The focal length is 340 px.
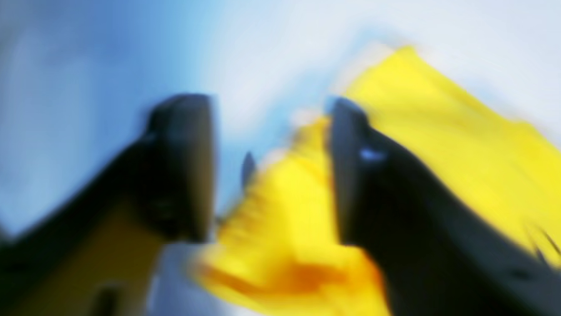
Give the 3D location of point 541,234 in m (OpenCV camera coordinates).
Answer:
(0.193, 0.056, 0.262)

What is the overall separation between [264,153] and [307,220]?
0.065 metres

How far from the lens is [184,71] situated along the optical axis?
294 millimetres

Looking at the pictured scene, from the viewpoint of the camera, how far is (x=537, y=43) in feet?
0.893

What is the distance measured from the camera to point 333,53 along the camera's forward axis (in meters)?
0.284

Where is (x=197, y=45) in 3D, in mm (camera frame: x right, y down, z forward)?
(-72, -98, 294)

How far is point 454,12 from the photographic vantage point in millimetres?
277

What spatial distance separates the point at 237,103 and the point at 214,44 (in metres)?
0.057

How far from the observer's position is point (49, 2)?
306mm

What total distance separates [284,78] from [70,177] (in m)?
0.206

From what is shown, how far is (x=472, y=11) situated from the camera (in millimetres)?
276

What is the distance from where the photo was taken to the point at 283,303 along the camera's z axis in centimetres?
27.7

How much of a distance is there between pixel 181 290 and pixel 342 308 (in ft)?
0.435

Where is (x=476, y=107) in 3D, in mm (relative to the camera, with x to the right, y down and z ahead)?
(153, -40, 273)

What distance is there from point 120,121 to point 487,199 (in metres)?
0.305

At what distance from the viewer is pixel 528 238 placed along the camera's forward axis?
261mm

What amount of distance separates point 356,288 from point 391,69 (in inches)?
6.89

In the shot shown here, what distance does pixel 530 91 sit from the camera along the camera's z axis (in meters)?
0.271
